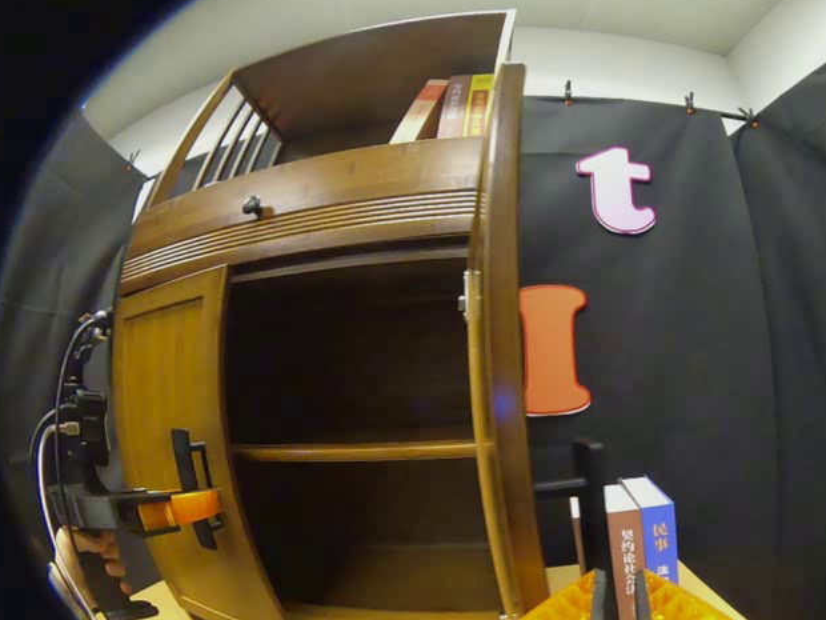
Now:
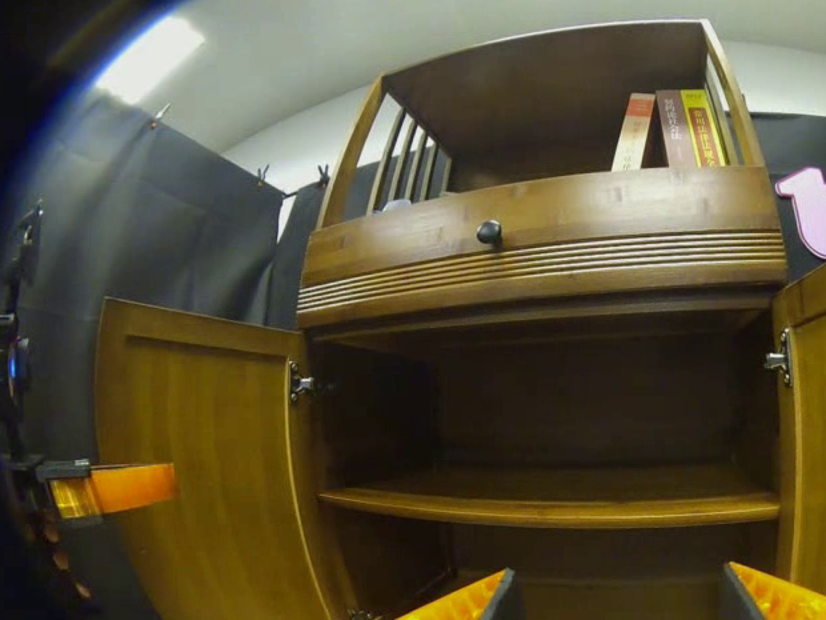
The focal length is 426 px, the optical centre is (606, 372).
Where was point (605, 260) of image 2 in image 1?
[335, 222]
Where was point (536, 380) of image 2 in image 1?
[321, 348]
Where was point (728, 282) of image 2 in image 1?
[422, 234]
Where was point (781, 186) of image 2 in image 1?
[581, 164]
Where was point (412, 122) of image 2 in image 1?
[250, 110]
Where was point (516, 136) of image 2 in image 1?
[336, 120]
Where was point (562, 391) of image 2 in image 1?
[343, 357]
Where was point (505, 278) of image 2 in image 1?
[258, 242]
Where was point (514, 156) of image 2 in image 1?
[333, 139]
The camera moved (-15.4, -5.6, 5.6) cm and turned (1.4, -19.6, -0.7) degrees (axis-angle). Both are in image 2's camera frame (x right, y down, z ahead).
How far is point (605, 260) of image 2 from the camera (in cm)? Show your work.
In image 1: (335, 222)
Lens distortion: too large to triangulate
Depth ~ 38.6 cm
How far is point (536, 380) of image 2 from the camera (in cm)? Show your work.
In image 1: (321, 348)
Lens distortion: too large to triangulate
Depth ~ 77.6 cm
